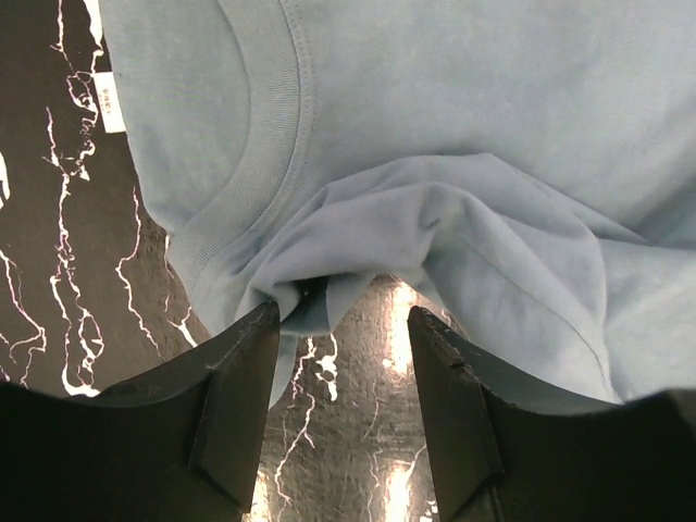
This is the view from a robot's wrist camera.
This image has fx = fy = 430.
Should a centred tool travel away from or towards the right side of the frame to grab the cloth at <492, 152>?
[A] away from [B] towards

[B] towards

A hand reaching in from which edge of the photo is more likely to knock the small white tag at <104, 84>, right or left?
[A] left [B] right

[A] left

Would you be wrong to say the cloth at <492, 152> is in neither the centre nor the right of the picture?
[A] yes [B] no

[A] yes

